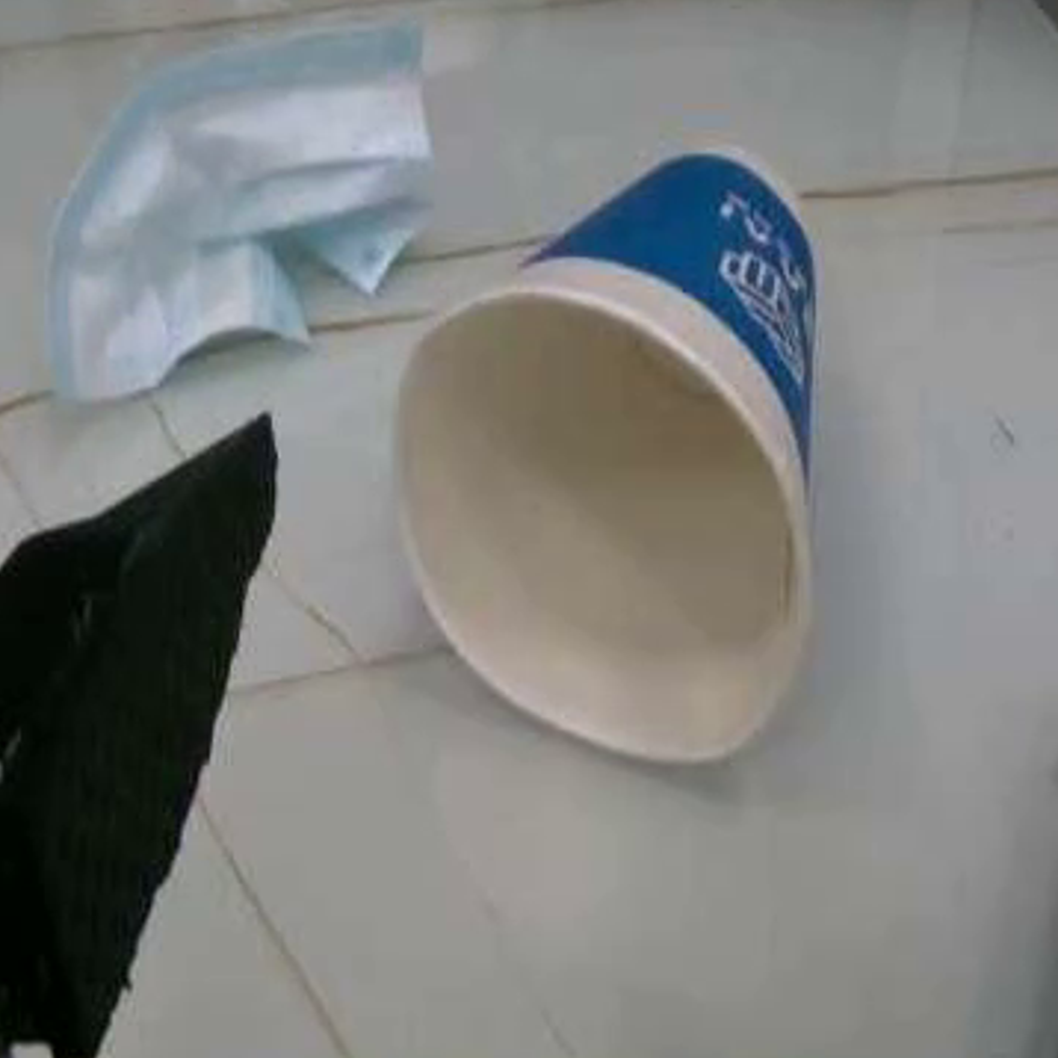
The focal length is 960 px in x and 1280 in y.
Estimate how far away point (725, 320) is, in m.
0.196
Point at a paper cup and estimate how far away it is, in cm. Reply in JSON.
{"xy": [565, 530], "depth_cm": 23.4}
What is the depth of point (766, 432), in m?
0.179
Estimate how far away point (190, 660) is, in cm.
9.5
